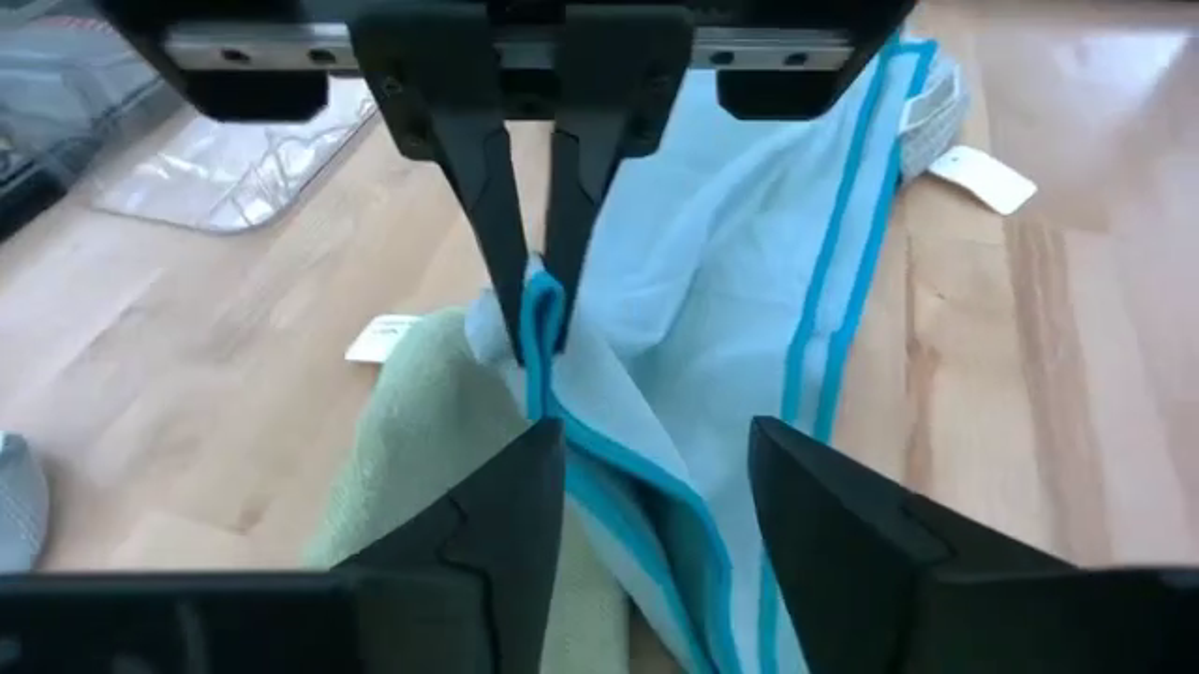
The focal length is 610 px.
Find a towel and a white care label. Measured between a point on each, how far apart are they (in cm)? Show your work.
Towel: at (739, 240), depth: about 31.0 cm
White care label: at (967, 167), depth: about 33.4 cm
Difference across the image: about 14.1 cm
Depth difference = 33.4 - 31.0 = 2.4 cm
Total distance = sqrt(difference across the image^2 + depth difference^2) = sqrt(14.1^2 + 2.4^2) = 14.3 cm
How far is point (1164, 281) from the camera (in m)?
0.279
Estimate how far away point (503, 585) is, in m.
0.065
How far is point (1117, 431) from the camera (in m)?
0.233
